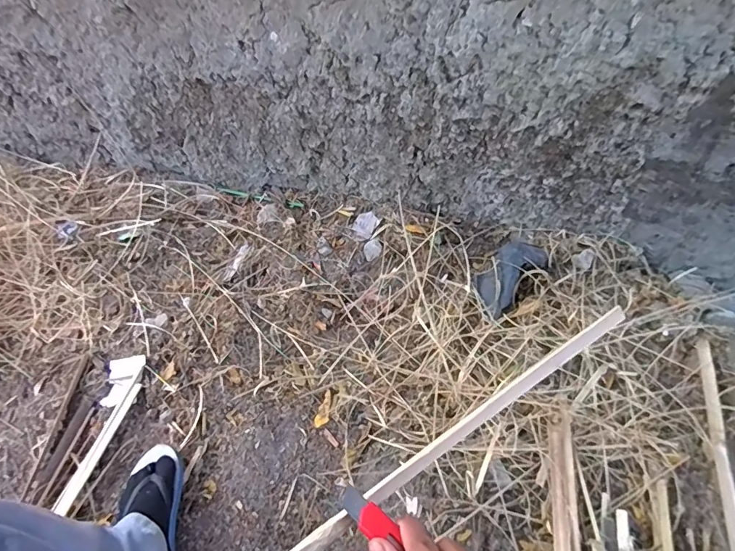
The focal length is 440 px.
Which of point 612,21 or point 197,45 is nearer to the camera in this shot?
point 612,21

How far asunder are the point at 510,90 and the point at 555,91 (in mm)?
78

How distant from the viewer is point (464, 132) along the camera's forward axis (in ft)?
3.00

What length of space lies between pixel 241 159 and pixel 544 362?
3.018ft

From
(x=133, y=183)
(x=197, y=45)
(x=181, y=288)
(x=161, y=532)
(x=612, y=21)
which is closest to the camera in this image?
(x=161, y=532)

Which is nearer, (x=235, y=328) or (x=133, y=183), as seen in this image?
(x=235, y=328)

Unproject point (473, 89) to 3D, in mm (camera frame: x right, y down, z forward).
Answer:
(197, -350, 849)

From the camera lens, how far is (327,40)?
84.5 cm

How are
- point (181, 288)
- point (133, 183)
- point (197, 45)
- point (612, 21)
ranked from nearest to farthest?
point (612, 21) < point (197, 45) < point (181, 288) < point (133, 183)

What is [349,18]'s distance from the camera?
811mm

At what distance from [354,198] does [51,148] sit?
87.4 cm

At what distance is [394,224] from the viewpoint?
3.426 ft

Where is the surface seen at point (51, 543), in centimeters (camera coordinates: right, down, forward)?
(-35.4, 29.9, 47.7)

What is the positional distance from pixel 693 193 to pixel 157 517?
116.4 centimetres

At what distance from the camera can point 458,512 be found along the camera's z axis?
2.449ft

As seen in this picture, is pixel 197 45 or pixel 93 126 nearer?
pixel 197 45

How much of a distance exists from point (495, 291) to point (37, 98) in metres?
1.21

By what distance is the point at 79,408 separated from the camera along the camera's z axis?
841 mm

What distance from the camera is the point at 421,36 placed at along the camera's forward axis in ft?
2.64

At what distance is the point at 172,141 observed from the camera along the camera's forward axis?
1.10 metres

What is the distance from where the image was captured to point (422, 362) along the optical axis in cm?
91.7

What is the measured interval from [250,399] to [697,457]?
80.7 centimetres

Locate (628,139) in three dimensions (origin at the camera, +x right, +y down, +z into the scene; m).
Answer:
(0.496, -0.260, 0.879)
